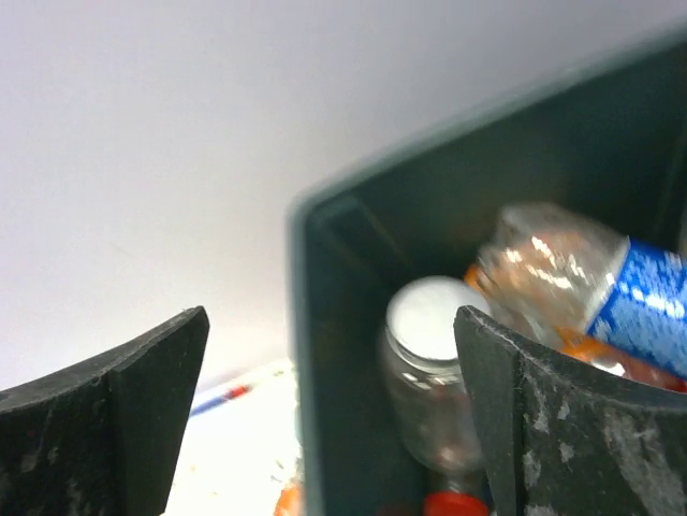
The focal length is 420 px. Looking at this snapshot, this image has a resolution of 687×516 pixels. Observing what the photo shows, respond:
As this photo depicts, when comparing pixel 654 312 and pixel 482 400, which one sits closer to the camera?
pixel 482 400

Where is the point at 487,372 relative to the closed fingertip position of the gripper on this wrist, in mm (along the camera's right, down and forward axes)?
(44, 11, -34)

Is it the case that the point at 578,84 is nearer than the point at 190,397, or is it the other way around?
the point at 190,397

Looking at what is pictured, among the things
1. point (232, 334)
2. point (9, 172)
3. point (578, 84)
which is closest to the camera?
point (578, 84)

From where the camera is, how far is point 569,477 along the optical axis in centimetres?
7.4

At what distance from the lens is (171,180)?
362 millimetres

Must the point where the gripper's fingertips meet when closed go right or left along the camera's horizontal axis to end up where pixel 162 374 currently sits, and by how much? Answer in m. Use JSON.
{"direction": "left", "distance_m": 0.044}

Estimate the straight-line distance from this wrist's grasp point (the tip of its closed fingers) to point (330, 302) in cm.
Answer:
13.9

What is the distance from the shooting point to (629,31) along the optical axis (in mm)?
342

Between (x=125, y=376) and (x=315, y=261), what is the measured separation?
20.1 cm

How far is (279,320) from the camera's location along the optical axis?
0.568 metres

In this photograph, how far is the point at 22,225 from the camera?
36.4cm

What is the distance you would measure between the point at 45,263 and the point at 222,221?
0.573 ft

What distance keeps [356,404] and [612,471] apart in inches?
8.33

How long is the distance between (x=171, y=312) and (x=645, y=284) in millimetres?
466

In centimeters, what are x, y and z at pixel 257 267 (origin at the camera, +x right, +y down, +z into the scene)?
(-10.1, 0.7, 47.3)

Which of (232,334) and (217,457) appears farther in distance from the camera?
(217,457)

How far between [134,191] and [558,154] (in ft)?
1.118

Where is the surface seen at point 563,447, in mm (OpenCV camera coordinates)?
(39, 34, 75)

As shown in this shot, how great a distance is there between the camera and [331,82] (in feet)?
1.070

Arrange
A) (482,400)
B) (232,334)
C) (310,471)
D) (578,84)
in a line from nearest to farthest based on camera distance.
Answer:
(482,400)
(310,471)
(578,84)
(232,334)

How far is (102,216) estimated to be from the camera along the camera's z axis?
375mm

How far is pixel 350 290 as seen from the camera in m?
0.322

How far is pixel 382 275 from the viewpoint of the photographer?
370 mm

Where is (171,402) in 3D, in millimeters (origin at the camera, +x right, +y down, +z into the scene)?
(-49, 40, 117)

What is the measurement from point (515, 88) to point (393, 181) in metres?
0.158

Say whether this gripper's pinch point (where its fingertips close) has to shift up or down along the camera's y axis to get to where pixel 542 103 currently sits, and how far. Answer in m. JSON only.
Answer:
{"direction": "up", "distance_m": 0.118}
